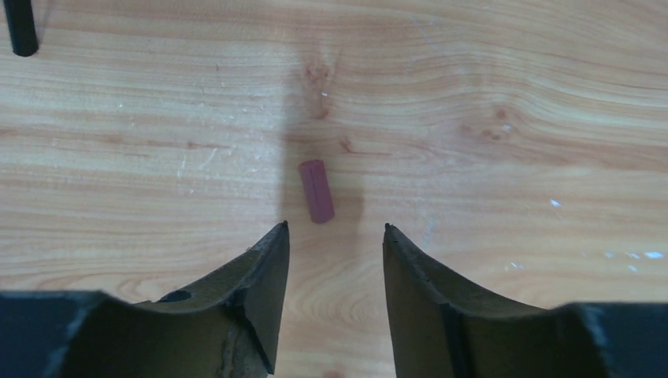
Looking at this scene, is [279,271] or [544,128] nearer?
[279,271]

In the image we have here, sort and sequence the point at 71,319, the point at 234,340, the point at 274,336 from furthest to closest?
the point at 274,336 → the point at 234,340 → the point at 71,319

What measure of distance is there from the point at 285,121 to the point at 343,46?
4.4 centimetres

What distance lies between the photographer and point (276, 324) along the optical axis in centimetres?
11.4

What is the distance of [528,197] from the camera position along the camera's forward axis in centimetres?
18.0

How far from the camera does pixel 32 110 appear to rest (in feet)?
0.526

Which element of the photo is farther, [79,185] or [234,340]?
[79,185]

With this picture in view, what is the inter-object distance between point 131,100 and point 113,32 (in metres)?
0.030

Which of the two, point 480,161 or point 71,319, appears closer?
point 71,319

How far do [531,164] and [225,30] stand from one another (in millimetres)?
164

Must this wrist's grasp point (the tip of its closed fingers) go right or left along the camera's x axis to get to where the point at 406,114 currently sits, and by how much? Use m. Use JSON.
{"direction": "right", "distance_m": 0.034}

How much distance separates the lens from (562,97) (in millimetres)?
167

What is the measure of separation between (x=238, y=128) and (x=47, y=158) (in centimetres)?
9.6

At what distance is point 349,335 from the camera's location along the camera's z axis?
0.650ft

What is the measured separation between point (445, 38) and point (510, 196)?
0.287 ft

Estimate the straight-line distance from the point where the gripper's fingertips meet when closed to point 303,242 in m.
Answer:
0.039

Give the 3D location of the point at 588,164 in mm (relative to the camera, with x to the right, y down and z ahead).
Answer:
(130, -15, 176)

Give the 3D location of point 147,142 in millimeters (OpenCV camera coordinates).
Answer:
(-94, -24, 166)

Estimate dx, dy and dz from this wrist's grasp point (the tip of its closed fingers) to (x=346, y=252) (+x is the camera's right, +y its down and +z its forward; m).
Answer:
(0.005, 0.015, 0.035)

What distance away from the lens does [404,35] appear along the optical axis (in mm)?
158

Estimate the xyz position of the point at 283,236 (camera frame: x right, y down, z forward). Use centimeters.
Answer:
(-2.1, 1.7, 12.7)

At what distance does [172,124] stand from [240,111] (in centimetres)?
3.4

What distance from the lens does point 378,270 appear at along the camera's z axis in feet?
0.617

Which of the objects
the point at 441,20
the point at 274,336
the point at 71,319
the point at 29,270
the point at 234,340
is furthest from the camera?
the point at 29,270

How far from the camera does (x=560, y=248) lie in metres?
0.188

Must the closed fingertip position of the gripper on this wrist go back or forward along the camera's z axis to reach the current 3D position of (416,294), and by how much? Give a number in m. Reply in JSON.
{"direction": "back", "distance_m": 0.063}

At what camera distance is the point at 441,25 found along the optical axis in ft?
0.515
